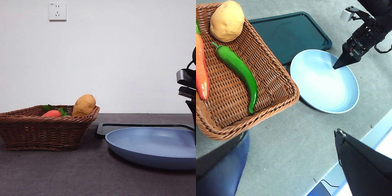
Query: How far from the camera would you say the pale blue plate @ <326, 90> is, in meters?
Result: 0.488
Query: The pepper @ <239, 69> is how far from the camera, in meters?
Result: 0.378
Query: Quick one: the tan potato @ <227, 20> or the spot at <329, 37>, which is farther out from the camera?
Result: spot at <329, 37>
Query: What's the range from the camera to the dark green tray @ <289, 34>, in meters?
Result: 0.544
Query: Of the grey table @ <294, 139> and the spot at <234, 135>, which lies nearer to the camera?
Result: spot at <234, 135>
